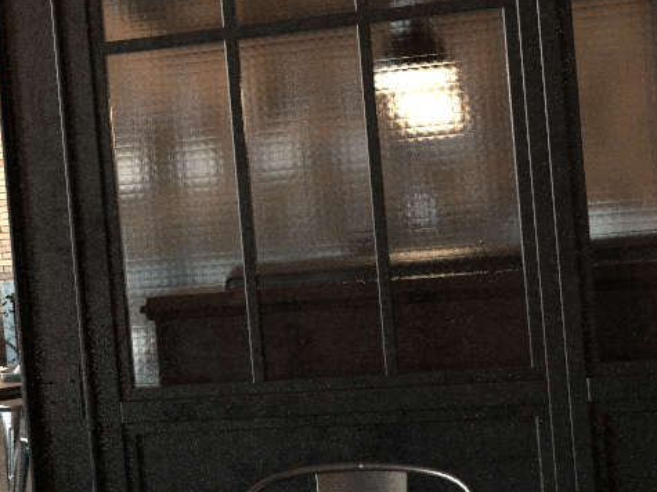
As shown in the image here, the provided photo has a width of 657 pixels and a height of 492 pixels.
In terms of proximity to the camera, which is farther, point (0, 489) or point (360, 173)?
point (0, 489)

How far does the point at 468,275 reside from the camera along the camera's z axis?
284cm

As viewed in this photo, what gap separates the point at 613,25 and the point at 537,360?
758mm

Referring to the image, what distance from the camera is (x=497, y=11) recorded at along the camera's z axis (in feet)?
9.22

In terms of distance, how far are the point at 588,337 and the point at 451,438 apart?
0.38m

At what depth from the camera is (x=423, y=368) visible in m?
2.86

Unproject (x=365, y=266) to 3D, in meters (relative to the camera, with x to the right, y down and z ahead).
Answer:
(0.08, 0.05, 2.87)

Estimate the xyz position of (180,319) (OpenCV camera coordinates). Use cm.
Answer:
(-35, 18, 292)

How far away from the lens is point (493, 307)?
9.31ft

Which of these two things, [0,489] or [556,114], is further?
[0,489]

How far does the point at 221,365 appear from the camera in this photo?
9.55 ft

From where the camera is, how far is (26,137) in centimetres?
293

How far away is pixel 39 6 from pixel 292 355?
3.42ft

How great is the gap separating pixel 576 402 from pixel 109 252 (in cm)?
112

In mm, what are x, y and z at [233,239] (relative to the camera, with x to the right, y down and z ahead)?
(-226, -15, 2895)

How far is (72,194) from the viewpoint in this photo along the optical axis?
2.90 m

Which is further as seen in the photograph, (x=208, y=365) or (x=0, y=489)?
(x=0, y=489)

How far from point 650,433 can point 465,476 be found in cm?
41

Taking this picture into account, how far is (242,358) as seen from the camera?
290cm

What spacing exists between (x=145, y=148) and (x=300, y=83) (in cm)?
40

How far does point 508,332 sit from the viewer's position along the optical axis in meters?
2.84
